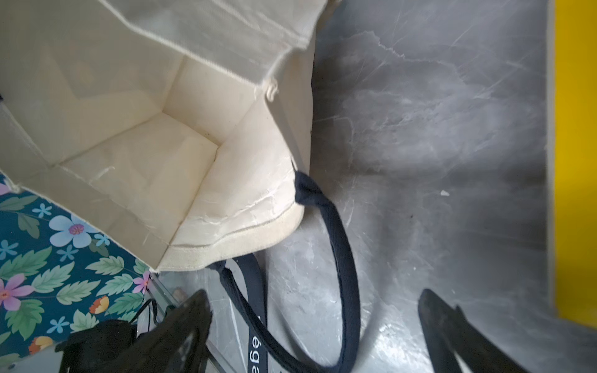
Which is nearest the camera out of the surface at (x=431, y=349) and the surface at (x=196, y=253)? The surface at (x=431, y=349).
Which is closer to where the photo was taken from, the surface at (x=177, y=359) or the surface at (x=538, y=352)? The surface at (x=177, y=359).
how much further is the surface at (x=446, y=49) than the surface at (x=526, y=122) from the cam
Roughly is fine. About 5 centimetres.
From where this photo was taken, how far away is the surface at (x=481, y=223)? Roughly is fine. About 14 centimetres.
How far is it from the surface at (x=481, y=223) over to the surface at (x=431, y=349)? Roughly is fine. About 10 centimetres.
